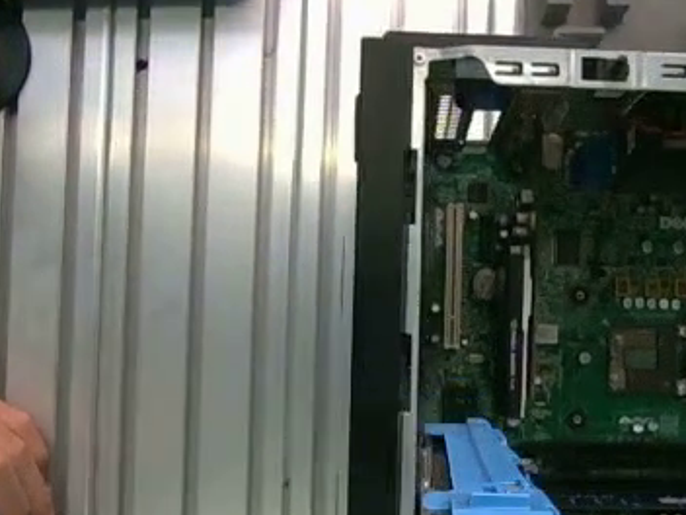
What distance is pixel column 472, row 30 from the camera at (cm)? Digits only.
49.8

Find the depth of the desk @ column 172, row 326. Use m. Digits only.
0.494

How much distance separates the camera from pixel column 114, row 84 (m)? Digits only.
0.513

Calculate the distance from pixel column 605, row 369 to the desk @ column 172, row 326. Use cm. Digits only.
26.7

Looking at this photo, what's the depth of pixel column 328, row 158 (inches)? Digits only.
19.6

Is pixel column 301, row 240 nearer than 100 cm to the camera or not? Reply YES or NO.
YES

